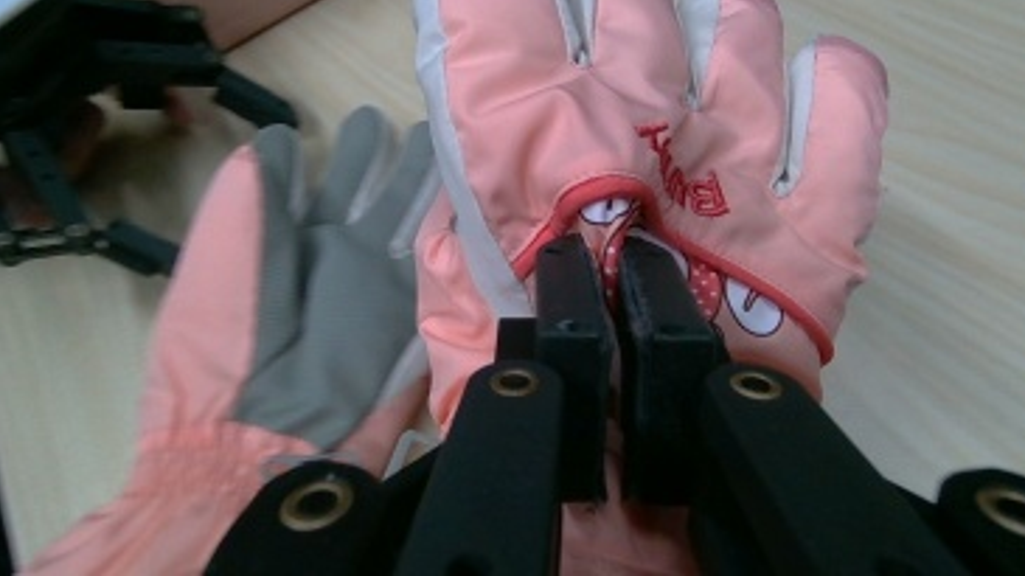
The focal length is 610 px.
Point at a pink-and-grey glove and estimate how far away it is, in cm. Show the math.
Location: (287, 361)
Opposite edges: (157, 315), (400, 432)
Size in the image = sqrt((400 - 157)**2 + (432 - 315)**2) = 270 px
Actual size ~ 9.5 cm
Depth = focal length * actual size / size in the image = 610 * 9.5 / 270 = 21.5 cm
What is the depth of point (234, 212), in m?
0.221
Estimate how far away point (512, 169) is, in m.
0.107
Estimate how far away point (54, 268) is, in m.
0.290
